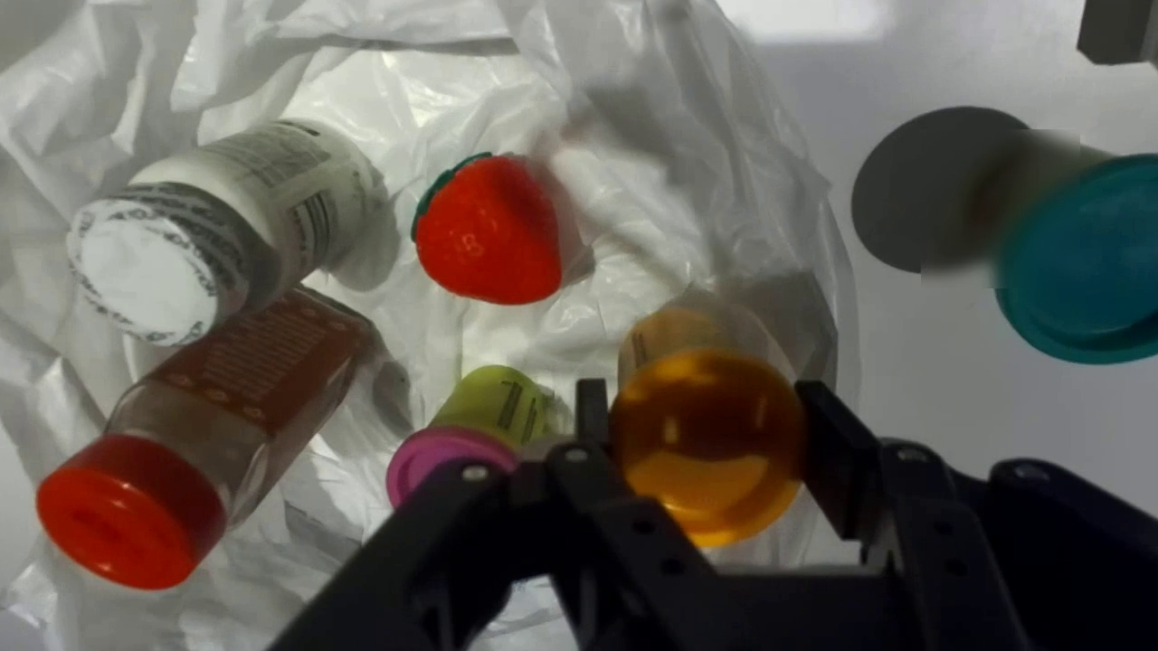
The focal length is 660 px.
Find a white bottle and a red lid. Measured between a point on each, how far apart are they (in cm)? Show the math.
White bottle: at (242, 211), depth ≈ 17.1 cm
Red lid: at (130, 509), depth ≈ 17.2 cm
Gap in the image plane ≈ 8.2 cm
Depth gap = 17.2 - 17.1 = 0.1 cm
Total distance = √(gap in the image plane² + depth gap²) = √(8.2² + 0.1²) = 8.2 cm
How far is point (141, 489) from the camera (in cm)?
17.0
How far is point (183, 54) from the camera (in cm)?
19.3
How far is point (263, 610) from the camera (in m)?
0.270
